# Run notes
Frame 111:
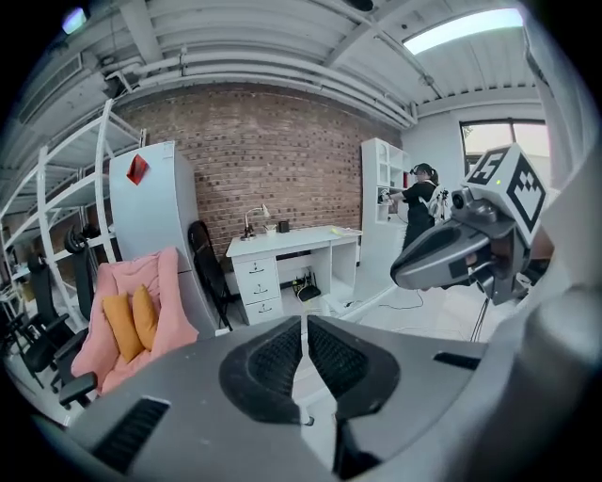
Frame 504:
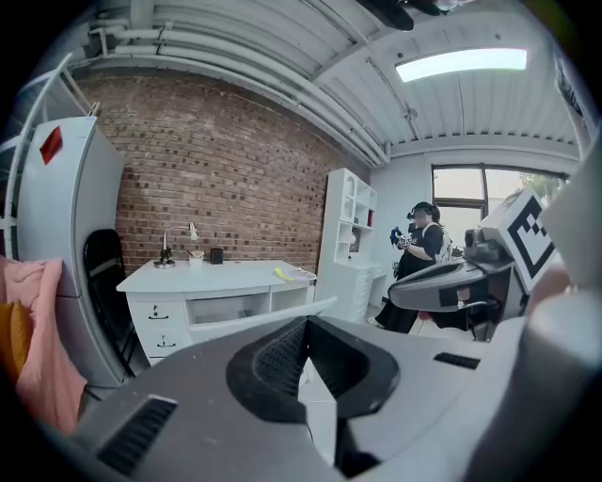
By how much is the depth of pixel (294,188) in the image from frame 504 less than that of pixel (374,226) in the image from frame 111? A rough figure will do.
0.3m

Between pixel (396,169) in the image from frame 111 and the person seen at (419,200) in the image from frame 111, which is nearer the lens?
the person seen at (419,200) in the image from frame 111

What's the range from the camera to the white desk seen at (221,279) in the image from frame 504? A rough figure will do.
0.8m

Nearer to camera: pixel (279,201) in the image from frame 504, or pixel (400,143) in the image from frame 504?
pixel (279,201) in the image from frame 504

